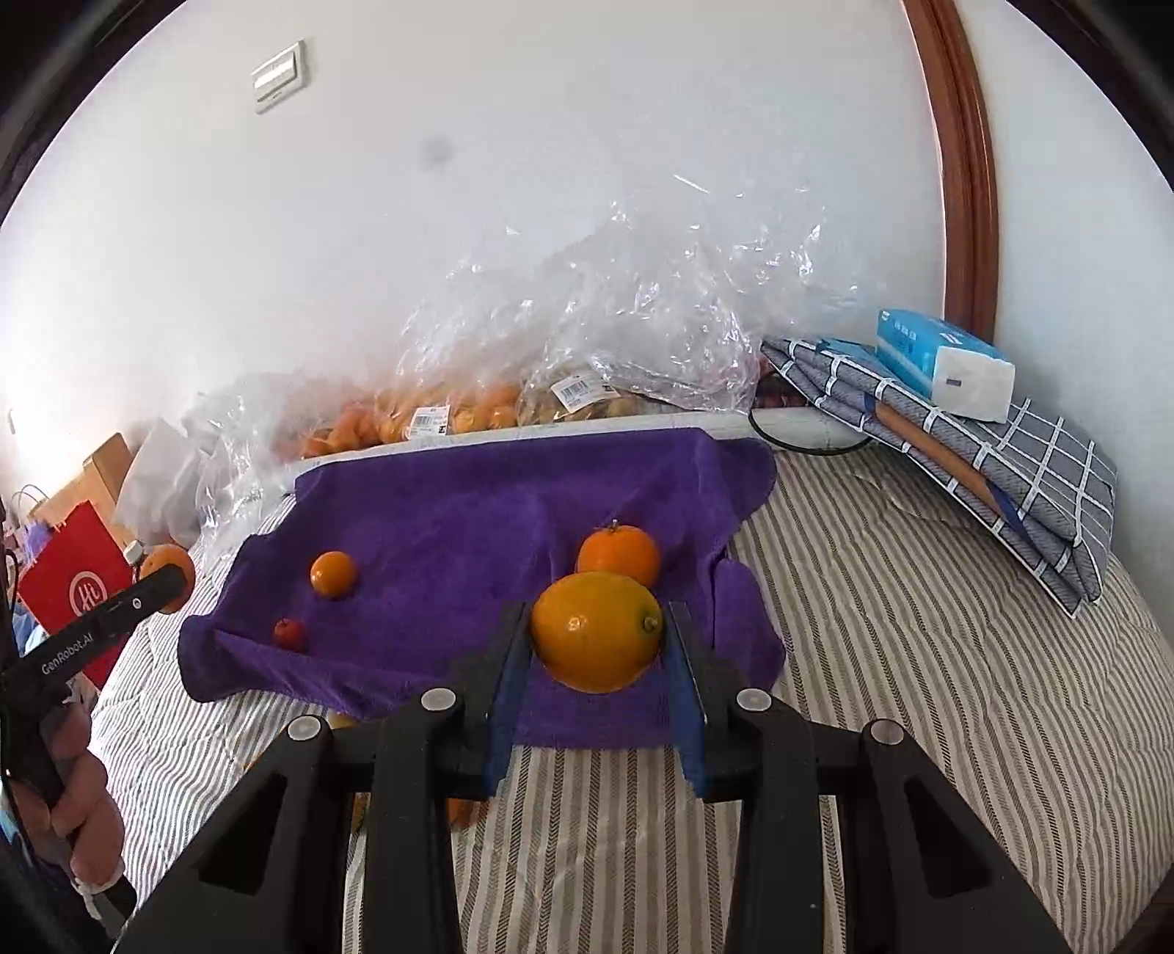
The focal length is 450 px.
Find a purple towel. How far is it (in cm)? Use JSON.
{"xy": [450, 534], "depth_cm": 30.4}
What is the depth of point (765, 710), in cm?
7.3
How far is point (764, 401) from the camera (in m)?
0.345
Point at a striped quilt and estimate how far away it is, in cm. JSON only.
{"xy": [907, 614], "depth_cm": 19.7}
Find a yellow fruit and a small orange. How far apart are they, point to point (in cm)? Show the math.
Yellow fruit: at (596, 627), depth ~ 10.3 cm
Small orange: at (625, 551), depth ~ 22.0 cm
Difference in the image plane ~ 1.5 cm
Depth difference = 22.0 - 10.3 = 11.7 cm
Distance = sqrt(difference in the image plane**2 + depth difference**2) = sqrt(1.5**2 + 11.7**2) = 11.8 cm
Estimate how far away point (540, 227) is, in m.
0.404
